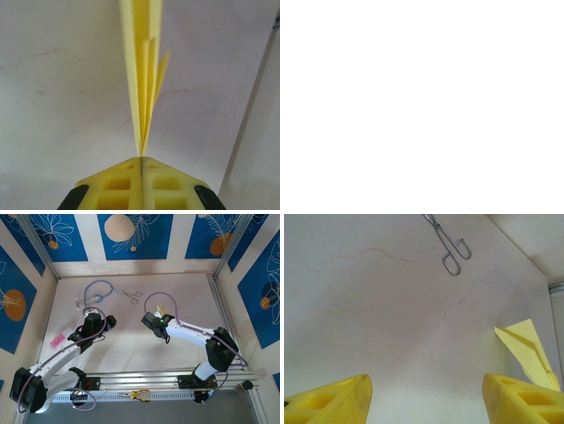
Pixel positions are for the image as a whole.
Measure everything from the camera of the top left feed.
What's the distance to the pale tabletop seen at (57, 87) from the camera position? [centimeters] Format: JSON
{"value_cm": 15.4}
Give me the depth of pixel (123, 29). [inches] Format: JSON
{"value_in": 7.3}
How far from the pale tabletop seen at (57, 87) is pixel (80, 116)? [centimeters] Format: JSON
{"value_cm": 3.5}
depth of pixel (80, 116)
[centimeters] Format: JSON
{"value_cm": 17.1}
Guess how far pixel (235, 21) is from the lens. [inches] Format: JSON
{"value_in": 12.8}
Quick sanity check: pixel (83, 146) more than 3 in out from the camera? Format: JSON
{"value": true}
